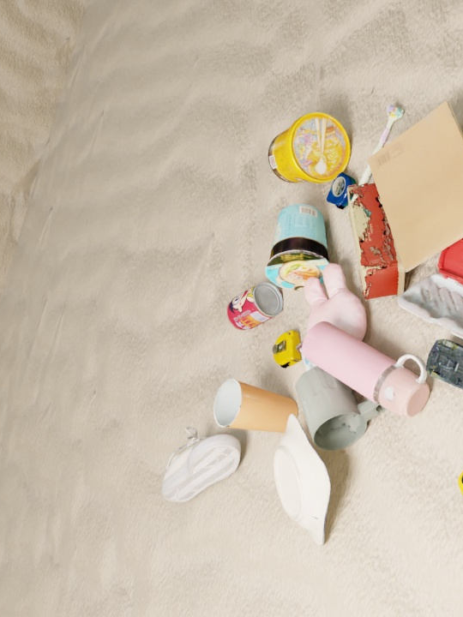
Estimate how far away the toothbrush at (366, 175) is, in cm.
129.7
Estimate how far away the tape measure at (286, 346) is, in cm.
134.4
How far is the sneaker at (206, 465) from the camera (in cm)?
142.2
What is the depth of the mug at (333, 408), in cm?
117.1
